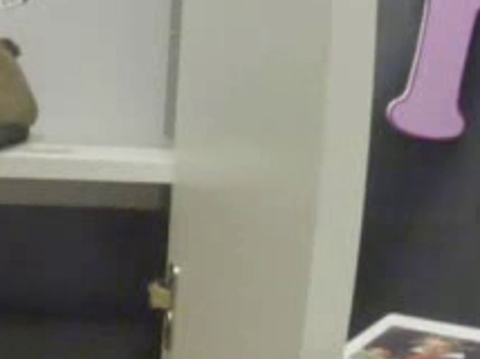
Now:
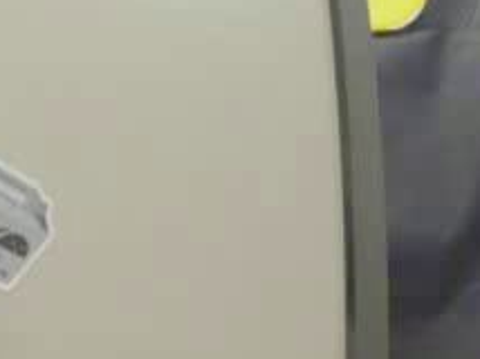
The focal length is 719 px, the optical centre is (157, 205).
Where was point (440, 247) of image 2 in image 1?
out of view
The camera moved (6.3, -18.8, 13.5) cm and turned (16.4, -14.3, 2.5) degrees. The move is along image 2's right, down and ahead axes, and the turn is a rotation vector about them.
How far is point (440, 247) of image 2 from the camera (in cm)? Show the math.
Match in image 1: out of view, so can't triangulate
Depth by eye ≈ 82.1 cm
